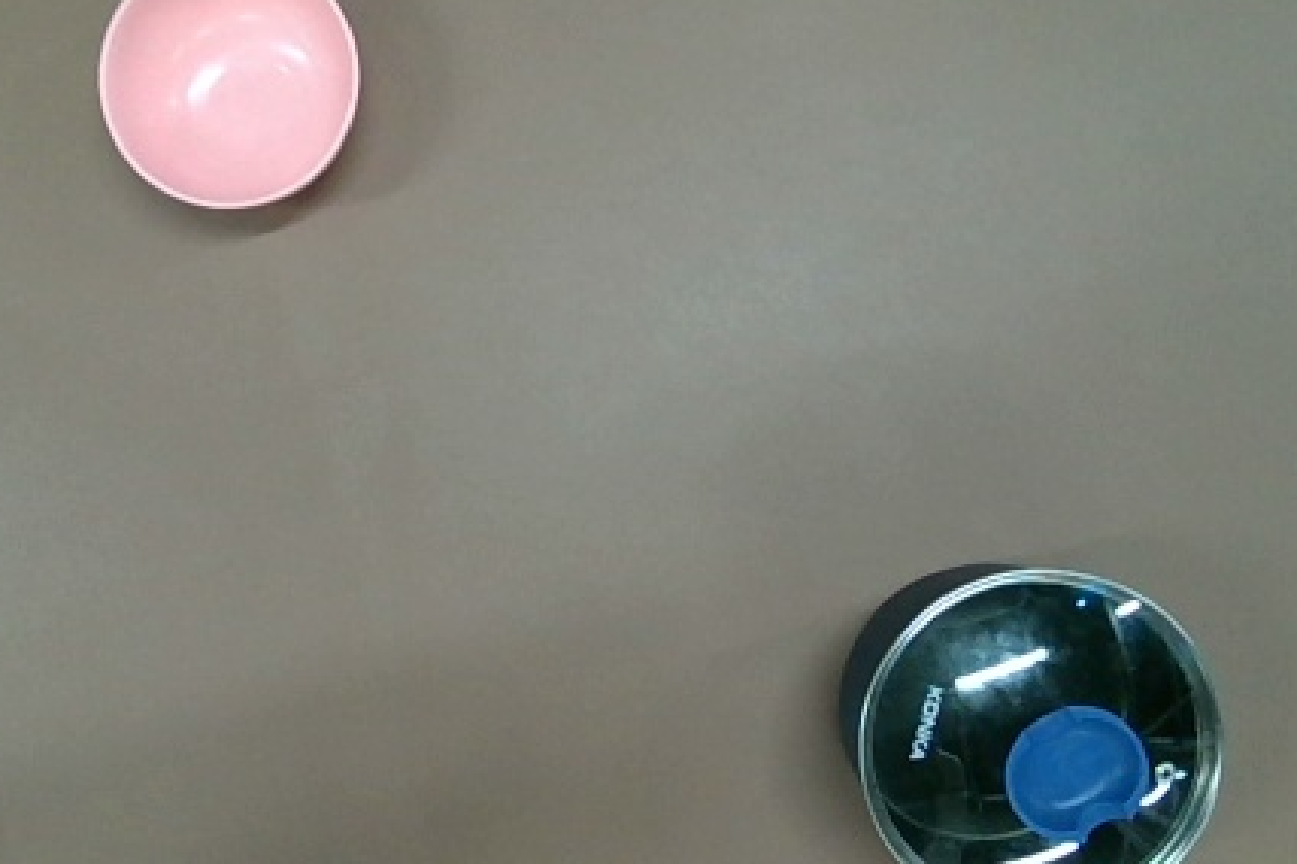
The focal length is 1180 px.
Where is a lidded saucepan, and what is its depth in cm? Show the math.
Position in the image: (1043, 744)
Endpoints: (866, 793), (1184, 857)
Size in the image = √((1184 - 866)² + (857 - 793)²) = 324 px
Real size ≈ 15.5 cm
Distance from the camera = focal length · real size / size in the image = 1180 · 15.5 / 324 = 56.5 cm
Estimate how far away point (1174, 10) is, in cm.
61.9
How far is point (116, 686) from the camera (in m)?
0.672
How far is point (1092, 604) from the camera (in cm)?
55.3
